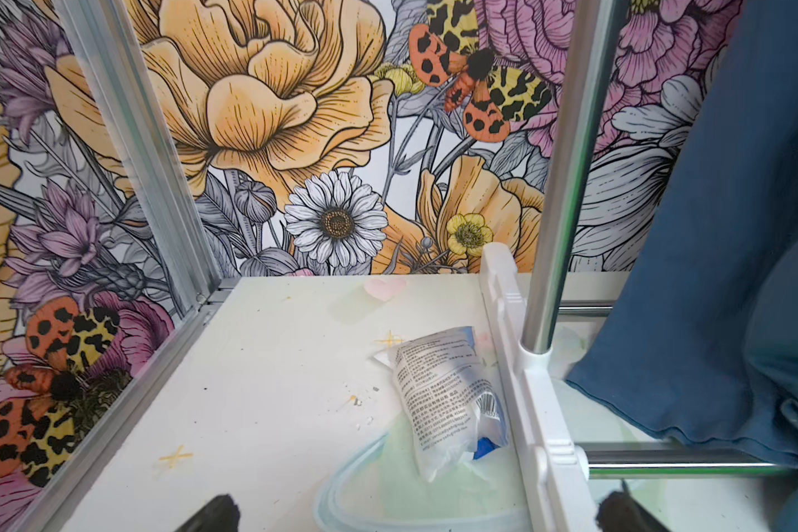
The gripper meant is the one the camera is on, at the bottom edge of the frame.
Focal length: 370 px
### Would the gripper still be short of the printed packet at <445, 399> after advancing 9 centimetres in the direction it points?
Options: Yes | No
Yes

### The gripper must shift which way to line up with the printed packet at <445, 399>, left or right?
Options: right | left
right

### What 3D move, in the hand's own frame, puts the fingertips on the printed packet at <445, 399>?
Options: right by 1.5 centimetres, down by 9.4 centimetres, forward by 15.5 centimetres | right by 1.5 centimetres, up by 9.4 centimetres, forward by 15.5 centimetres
right by 1.5 centimetres, down by 9.4 centimetres, forward by 15.5 centimetres

